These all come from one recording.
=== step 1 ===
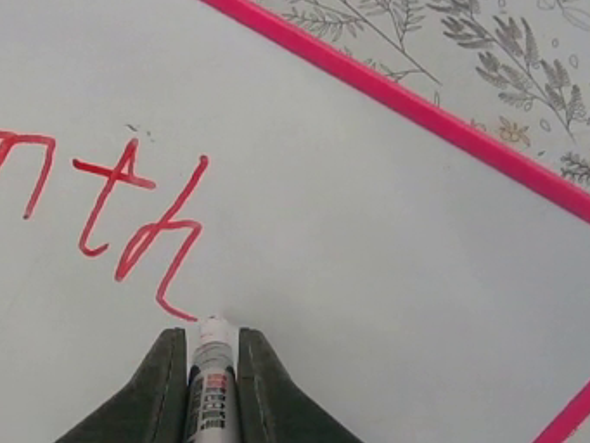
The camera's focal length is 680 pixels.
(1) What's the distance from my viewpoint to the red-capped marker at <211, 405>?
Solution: 4.3 inches.
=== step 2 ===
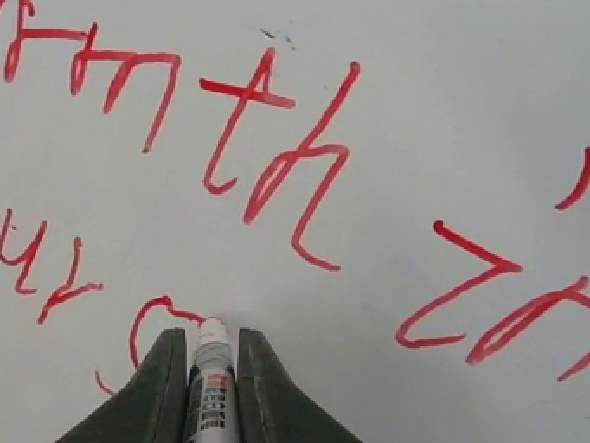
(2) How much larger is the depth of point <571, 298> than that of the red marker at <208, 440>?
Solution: 2.4 inches.
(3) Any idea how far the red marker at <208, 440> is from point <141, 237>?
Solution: 4.3 inches.
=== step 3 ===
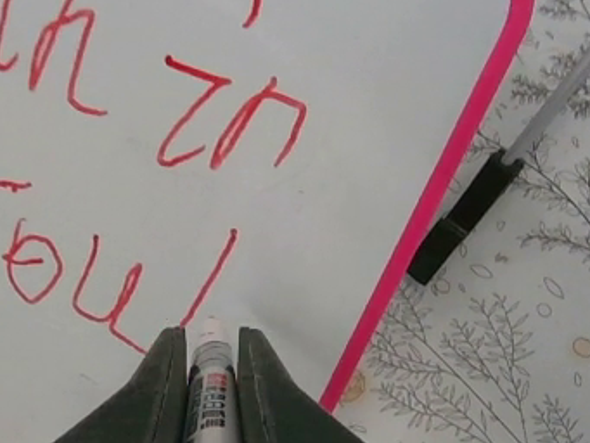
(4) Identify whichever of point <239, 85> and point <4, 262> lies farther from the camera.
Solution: Point <4, 262>.
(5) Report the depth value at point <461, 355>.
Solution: 12.4 inches.
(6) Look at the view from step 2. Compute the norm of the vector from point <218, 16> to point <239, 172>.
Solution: 1.6 inches.
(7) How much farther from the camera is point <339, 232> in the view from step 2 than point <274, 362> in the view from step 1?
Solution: 1.9 inches.
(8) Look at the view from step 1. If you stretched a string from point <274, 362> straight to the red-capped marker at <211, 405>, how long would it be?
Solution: 0.8 inches.
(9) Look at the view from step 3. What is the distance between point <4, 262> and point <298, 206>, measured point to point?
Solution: 4.6 inches.
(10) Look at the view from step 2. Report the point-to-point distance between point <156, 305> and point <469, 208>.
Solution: 3.7 inches.
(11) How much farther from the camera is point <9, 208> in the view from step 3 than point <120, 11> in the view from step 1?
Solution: 2.0 inches.
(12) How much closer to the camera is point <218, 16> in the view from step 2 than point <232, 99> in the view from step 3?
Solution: 1.3 inches.
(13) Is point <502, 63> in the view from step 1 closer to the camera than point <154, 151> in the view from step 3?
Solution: No.
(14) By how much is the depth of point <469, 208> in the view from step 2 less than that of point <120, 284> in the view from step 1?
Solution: 1.9 inches.
